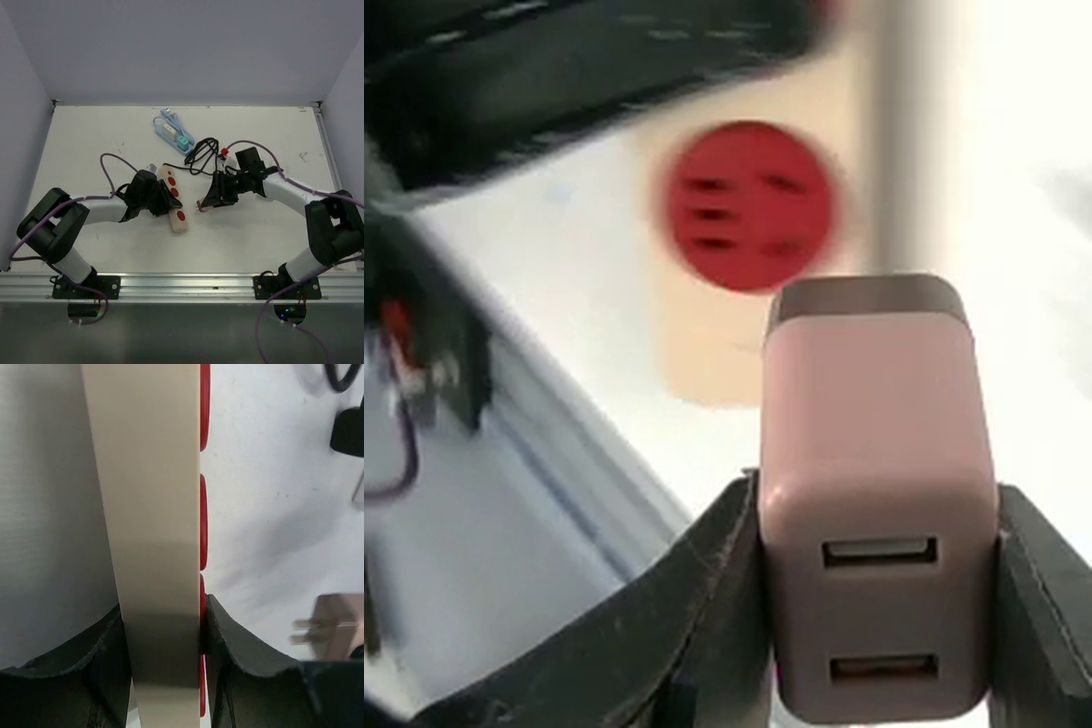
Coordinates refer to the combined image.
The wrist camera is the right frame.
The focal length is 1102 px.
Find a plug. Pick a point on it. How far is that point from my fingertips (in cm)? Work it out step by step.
Where the fingertips would meet: at (883, 503), depth ≈ 14.9 cm
Plug: at (872, 523), depth ≈ 11.8 cm
Ahead = object depth - fingertip depth = 11.8 - 14.9 = -3.1 cm
Right of the fingertips ≈ -0.1 cm
Down from the fingertips ≈ -0.2 cm
Distance = √(ahead² + right² + down²) = √((-3.1)² + (-0.1)² + (-0.2)²) = 3.1 cm
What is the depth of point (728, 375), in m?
0.236
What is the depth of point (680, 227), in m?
0.216
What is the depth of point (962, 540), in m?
0.120
